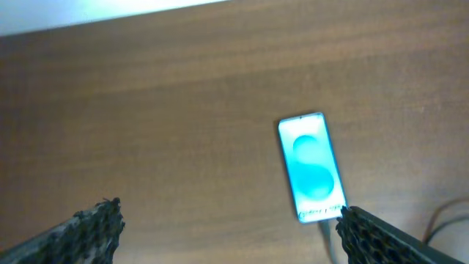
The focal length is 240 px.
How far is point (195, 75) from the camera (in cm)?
41.7
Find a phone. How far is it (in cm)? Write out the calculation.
Position in the image: (318, 193)
Edge pixels: (299, 116), (324, 219)
Span in the image = √((324 − 299)² + (219 − 116)²) = 106 px
Real span ≈ 16.0 cm
Depth = focal length × real span ÷ span in the image = 240 × 16.0 ÷ 106 = 36.2 cm
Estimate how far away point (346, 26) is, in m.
0.410
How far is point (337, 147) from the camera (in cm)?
37.6
